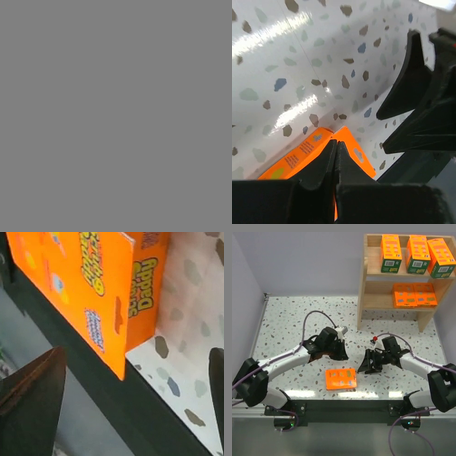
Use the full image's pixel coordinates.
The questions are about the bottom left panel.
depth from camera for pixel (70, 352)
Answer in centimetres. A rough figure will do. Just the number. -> 40
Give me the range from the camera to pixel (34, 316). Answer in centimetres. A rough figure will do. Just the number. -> 45
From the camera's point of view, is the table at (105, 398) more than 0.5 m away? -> no
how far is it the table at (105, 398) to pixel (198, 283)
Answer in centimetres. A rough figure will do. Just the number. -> 21
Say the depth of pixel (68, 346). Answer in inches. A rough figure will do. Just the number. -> 16
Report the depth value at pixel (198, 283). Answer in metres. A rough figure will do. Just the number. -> 0.19
